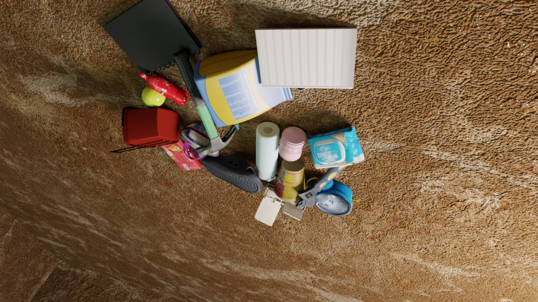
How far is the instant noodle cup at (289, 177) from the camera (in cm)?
115.6
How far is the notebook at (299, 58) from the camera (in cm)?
84.1
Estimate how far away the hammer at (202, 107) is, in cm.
104.2
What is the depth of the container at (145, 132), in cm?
116.5
